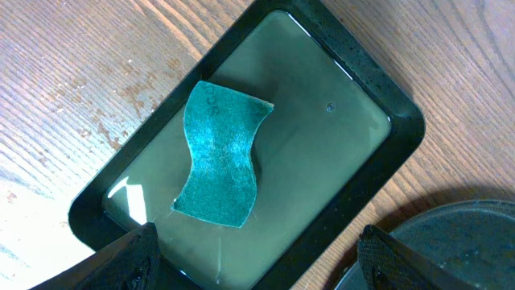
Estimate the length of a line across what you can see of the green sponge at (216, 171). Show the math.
Real size ≈ 11.6 cm
Endpoints: (207, 222), (232, 90)
Apparent size = √((232 − 207)² + (222 − 90)²) = 134 px
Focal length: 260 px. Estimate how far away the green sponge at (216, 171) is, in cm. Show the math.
Distance = focal length × real size ÷ apparent size = 260 × 11.6 ÷ 134 = 22.5 cm
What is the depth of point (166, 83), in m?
0.241
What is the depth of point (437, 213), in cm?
28.1
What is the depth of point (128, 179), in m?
0.242
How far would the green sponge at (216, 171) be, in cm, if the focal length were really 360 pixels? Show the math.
Distance = focal length × real size ÷ apparent size = 360 × 11.6 ÷ 134 = 31.2 cm
